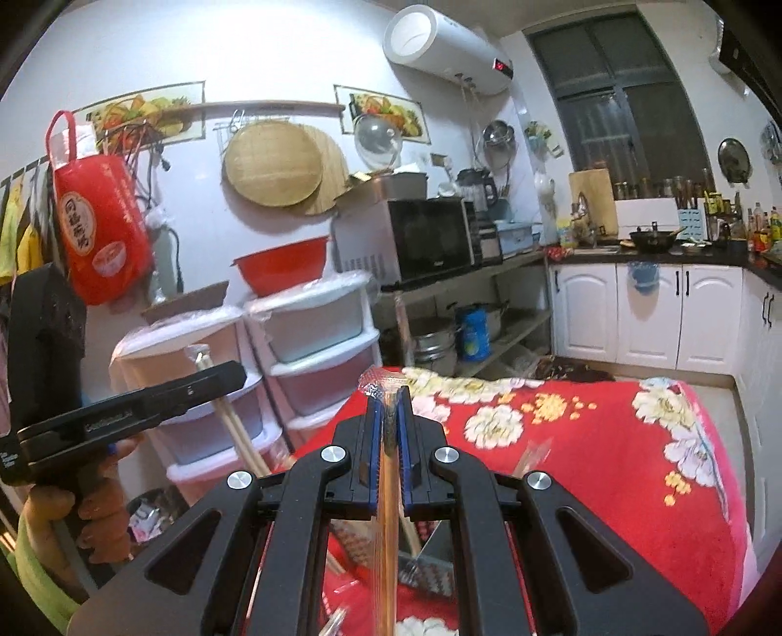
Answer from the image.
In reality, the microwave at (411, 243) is 28.1 cm wide.
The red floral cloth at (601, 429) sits 38.8 cm from the camera.
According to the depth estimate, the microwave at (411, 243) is 92.0 cm from the camera.
